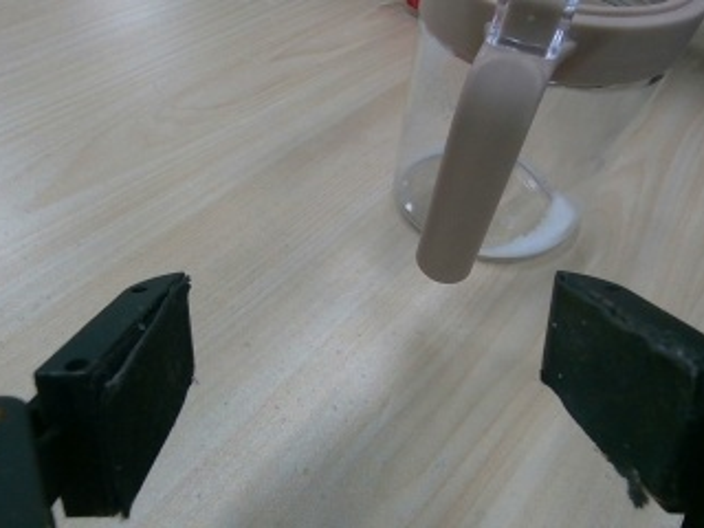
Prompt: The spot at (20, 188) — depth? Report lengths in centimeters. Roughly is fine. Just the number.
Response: 20

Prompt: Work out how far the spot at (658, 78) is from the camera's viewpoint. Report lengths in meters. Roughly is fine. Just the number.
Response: 0.14

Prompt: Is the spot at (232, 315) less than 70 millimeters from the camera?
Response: nope

